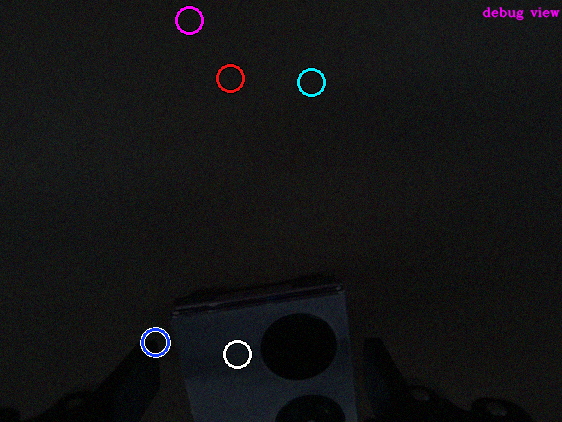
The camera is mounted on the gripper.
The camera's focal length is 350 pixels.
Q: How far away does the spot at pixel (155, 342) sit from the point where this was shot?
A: 148 mm
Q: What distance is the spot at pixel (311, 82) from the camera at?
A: 135 mm
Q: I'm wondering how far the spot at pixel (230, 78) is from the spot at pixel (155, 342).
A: 113 mm
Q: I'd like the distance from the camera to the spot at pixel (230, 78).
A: 133 mm
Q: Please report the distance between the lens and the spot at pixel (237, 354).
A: 147 mm
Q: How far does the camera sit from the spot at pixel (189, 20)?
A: 128 mm
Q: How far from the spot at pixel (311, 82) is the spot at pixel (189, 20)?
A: 51 mm
